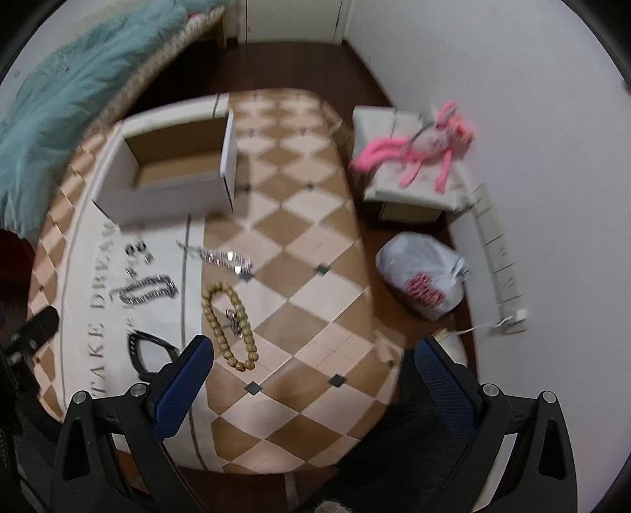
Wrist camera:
* **the point at <170, 221> z-depth:** 27.0 cm.
* **the point at <391, 270> depth estimate:** 68.0 cm.
* **the point at <190, 323> depth:** 23.4 cm.
* **nearer of the point at <414, 271> and the point at <382, 274>:** The point at <414, 271>.
* **line length the point at <190, 323> to the point at <391, 270>:** 57.4 cm.
* **camera depth of the point at <459, 381>:** 6.9 cm.
